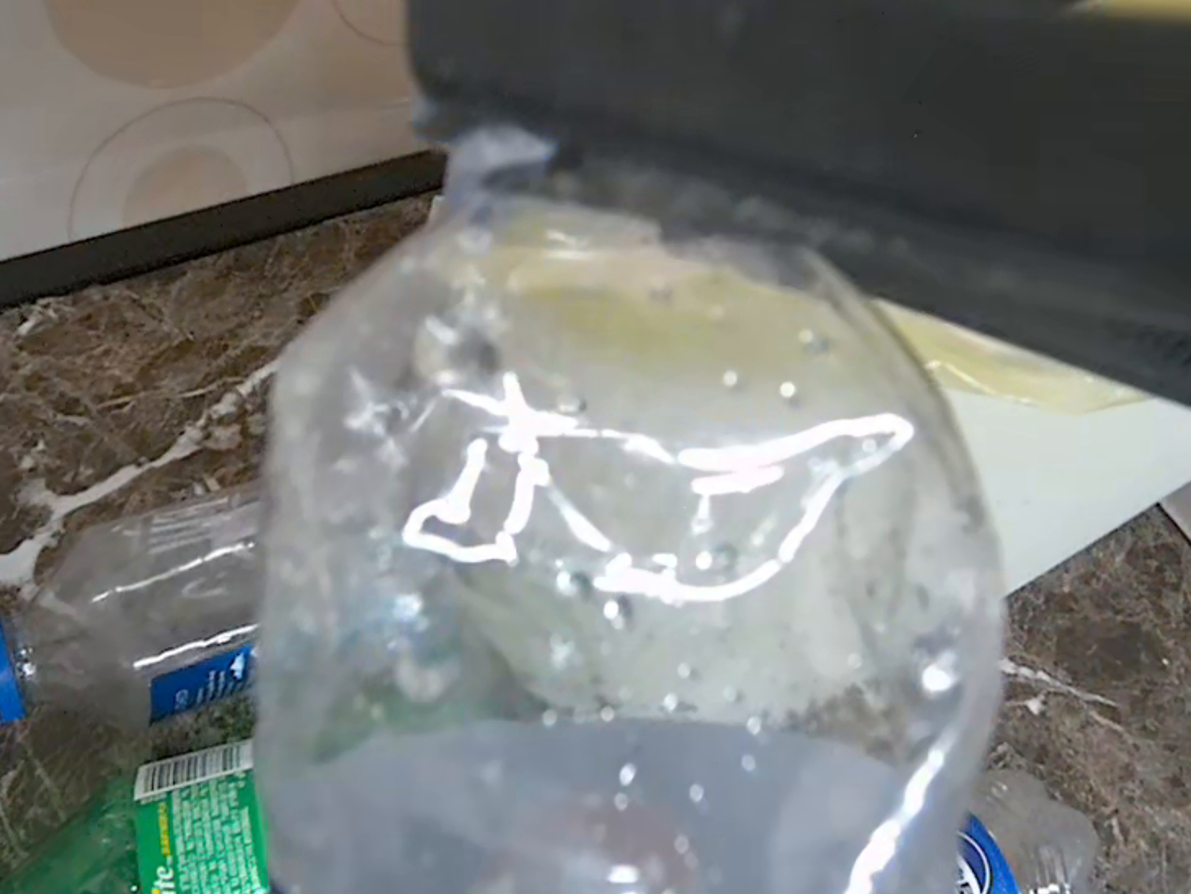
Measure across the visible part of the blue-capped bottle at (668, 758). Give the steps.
Physical span ≈ 4.6 cm
Edge pixels: (257, 757), (982, 759)
Span in pixels = √((982 - 257)² + (759 - 757)²) = 725 px
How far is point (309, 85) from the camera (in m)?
0.496
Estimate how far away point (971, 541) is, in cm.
7.2
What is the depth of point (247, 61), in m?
0.464
